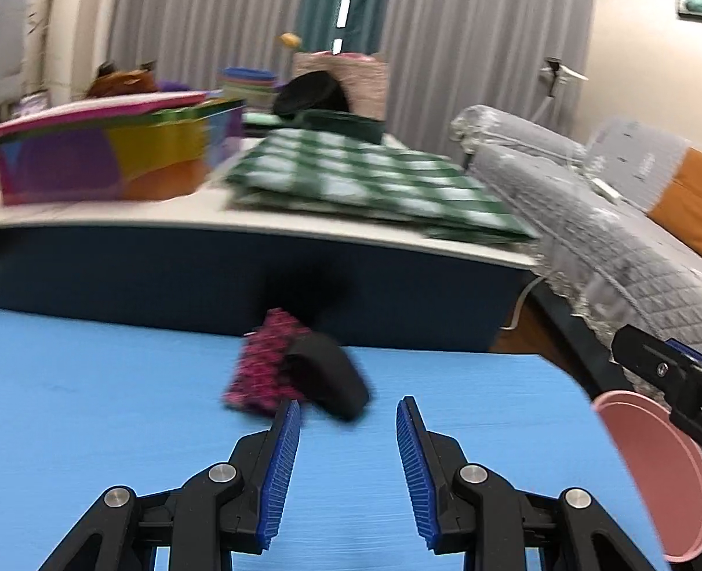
Now find how far the spot at (476, 33) is from the spot at (500, 485). (Unit: cm) A rough figure will do. Leave out the unit.
232
Could you estimate how far the spot at (349, 112) is from the camera in cm? A rough figure will do. Leave out the unit.
62
The spot at (500, 485) is it farther from camera than the spot at (299, 57)? (Y/N)
N
How far away does the spot at (565, 195) sit from the point where this was shot in cm? A rough figure will do. Leave out the unit.
89
Estimate depth: the spot at (476, 33). (Unit: cm) A rough figure will do. Leave out the unit.
164
What is the direct line distance between the spot at (349, 112) and the spot at (299, 57) in cm? A rough figure will do. Leave out the unit.
22
